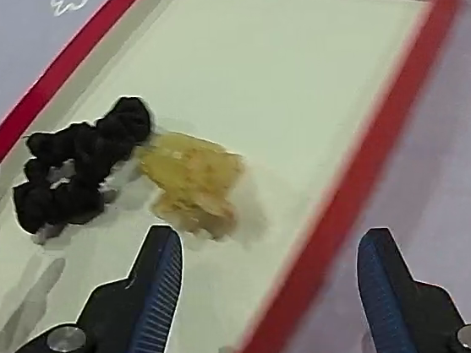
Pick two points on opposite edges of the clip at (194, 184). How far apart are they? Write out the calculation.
True span: about 4.0 cm
Edge pixels: (138, 170), (233, 194)
Apparent span = sqrt((233 - 138)^2 + (194 - 170)^2) = 98 px
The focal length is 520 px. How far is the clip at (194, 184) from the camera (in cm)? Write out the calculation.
Distance from the camera = focal length * true span / apparent span = 520 * 4.0 / 98 = 21.2 cm
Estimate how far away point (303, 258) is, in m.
0.157
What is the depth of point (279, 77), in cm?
25.0
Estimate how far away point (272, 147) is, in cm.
22.4
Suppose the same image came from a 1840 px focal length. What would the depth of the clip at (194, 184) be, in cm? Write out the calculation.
Distance from the camera = focal length * true span / apparent span = 1840 * 4.0 / 98 = 75.1 cm
